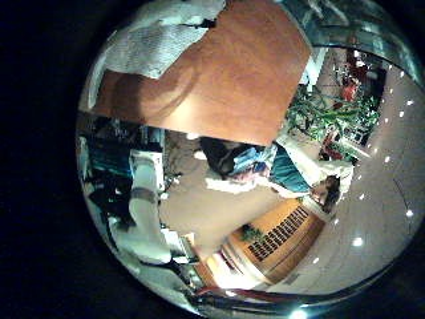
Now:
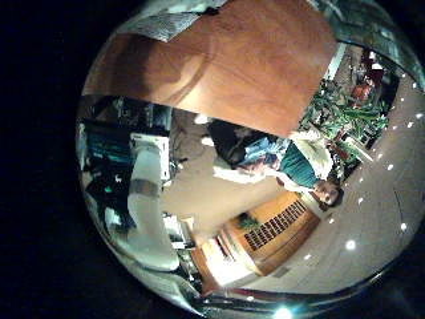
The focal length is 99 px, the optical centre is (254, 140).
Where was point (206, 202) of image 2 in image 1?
[205, 216]
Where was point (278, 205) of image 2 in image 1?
[279, 214]
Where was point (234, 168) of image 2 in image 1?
[224, 178]
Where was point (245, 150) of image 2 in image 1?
[233, 161]
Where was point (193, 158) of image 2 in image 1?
[187, 172]
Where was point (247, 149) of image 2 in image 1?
[236, 160]
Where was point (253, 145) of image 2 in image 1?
[240, 156]
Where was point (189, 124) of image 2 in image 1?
[181, 140]
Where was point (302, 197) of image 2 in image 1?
[303, 203]
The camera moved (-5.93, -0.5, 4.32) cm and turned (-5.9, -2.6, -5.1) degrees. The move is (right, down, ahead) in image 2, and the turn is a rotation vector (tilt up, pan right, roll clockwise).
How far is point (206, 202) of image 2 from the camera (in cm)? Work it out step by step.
Match in image 1: (205, 216)
Lens distortion: too large to triangulate
Depth by eye ≈ 192.0 cm
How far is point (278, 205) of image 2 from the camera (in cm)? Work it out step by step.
Match in image 1: (279, 214)
Lens distortion: too large to triangulate
Depth by eye ≈ 452.9 cm
